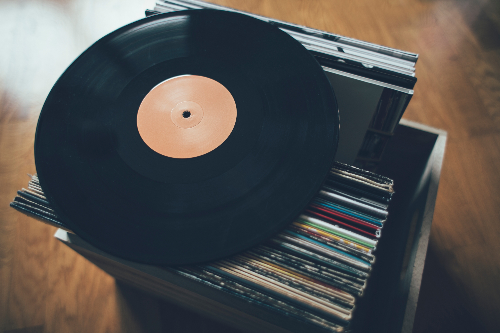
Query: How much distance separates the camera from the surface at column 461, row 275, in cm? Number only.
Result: 50.2
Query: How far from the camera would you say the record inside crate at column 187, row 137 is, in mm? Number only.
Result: 374
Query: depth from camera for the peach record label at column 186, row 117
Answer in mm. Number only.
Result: 386
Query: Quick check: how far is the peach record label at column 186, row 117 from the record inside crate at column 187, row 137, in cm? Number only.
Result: 2.5
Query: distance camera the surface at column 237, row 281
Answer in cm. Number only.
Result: 30.7
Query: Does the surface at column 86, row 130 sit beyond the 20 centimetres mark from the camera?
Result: yes
